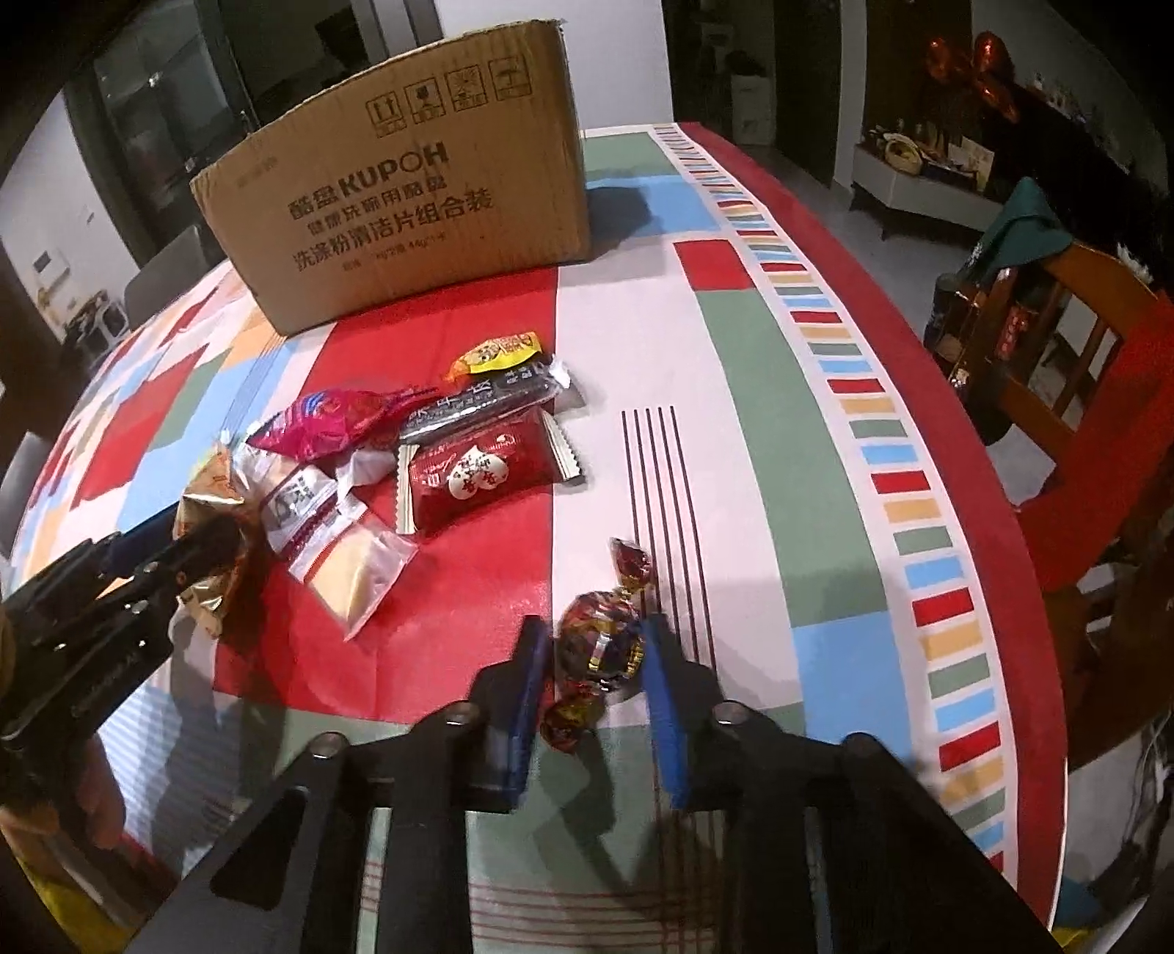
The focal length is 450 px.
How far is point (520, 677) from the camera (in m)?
0.094
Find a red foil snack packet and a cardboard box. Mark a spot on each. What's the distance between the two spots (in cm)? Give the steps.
Red foil snack packet: at (454, 478), depth ≈ 14.7 cm
Cardboard box: at (438, 166), depth ≈ 17.5 cm
Difference in the image plane ≈ 16.9 cm
Depth difference = 17.5 - 14.7 = 2.8 cm
Straight-line distance = √(difference in the image plane² + depth difference²) = √(16.9² + 2.8²) = 17.1 cm
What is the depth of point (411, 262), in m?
0.227
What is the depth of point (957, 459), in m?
0.140
